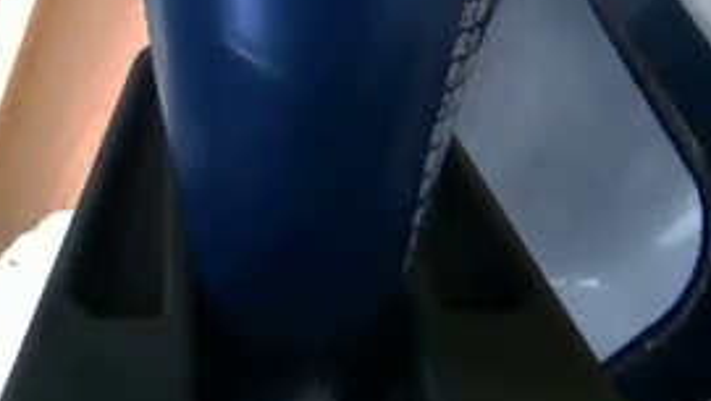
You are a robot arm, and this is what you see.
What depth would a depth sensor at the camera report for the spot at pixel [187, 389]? 0.07 meters
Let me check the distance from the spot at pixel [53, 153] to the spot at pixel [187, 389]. 0.49 meters
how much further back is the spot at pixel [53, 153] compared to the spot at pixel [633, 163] 0.41 meters
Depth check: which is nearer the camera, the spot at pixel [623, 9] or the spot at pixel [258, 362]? the spot at pixel [258, 362]
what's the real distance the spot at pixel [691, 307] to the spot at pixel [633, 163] 0.02 meters
